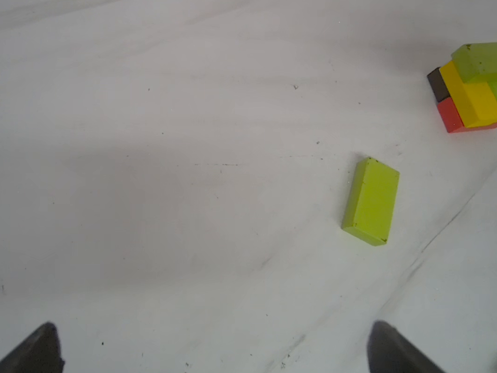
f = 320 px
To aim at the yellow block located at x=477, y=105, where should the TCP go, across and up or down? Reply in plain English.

Jog 23.9 centimetres right and 0.4 centimetres up.

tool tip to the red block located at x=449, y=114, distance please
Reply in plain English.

The red block located at x=449, y=114 is 32.0 centimetres away.

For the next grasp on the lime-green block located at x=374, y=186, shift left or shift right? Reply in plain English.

right

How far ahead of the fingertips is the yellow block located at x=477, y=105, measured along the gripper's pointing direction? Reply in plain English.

About 21.0 centimetres.

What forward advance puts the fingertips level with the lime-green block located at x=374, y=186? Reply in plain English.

Roughly 15.4 centimetres.

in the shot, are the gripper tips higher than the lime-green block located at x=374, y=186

No.

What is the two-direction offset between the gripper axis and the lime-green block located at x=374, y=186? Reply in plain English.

Go 12.9 centimetres right and 4.2 centimetres down.

